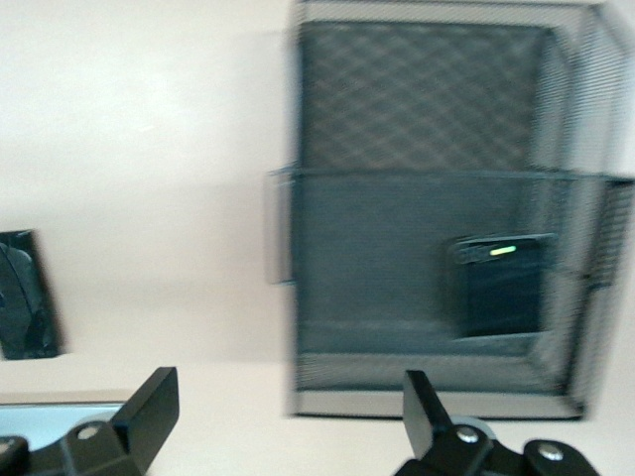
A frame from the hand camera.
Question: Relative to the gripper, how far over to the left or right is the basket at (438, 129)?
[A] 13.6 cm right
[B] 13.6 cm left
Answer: A

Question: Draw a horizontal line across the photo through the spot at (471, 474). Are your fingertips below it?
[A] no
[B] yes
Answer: A

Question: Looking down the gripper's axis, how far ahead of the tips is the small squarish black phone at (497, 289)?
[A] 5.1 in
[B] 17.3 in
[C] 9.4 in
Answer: A

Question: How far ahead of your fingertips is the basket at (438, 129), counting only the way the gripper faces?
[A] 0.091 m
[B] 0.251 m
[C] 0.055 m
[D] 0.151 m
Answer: B

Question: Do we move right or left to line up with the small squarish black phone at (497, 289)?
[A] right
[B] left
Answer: A

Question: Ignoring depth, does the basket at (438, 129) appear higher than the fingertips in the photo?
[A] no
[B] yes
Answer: B

